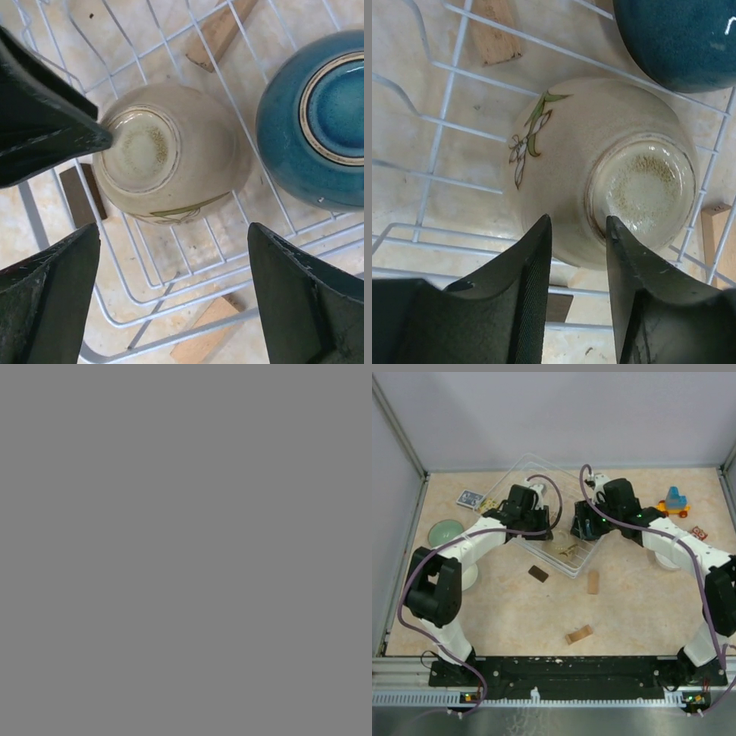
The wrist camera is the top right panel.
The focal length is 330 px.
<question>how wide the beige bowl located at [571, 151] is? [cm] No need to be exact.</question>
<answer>10</answer>
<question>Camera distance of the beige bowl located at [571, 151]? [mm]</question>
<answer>148</answer>
